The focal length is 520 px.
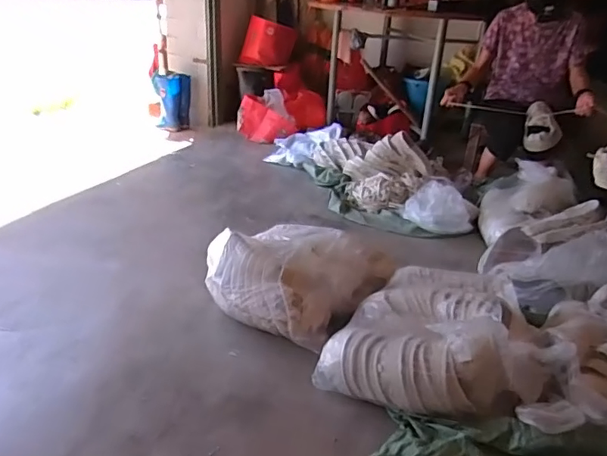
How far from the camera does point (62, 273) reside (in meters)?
1.748

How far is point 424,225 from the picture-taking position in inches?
83.64

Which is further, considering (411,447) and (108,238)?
(108,238)

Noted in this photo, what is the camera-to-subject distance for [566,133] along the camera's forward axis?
7.903 feet

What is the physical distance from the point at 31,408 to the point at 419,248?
4.833ft

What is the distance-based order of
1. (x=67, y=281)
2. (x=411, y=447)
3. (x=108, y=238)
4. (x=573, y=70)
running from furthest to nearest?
1. (x=573, y=70)
2. (x=108, y=238)
3. (x=67, y=281)
4. (x=411, y=447)

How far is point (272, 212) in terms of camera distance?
2.234 m

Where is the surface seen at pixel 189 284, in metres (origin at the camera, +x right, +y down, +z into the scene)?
(-0.370, 0.183, 1.699)

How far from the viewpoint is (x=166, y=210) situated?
2.243 metres

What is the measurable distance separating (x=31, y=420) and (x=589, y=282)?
145.5cm

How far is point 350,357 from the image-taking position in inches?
46.10

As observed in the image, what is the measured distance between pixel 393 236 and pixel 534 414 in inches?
44.49

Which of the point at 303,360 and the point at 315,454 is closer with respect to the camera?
the point at 315,454

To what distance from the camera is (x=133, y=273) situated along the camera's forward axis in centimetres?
177.1

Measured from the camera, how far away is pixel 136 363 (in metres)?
1.295

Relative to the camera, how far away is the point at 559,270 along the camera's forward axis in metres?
1.535

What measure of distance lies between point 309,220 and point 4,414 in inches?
53.02

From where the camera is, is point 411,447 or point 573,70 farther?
point 573,70

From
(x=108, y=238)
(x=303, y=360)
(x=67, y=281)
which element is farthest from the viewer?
(x=108, y=238)

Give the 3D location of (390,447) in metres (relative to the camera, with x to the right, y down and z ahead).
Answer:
(0.177, 0.445, 1.060)

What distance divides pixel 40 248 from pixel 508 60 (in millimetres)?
2158

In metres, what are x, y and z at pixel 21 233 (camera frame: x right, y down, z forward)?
(-1.110, 0.022, 2.056)

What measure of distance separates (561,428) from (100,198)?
2.049 m
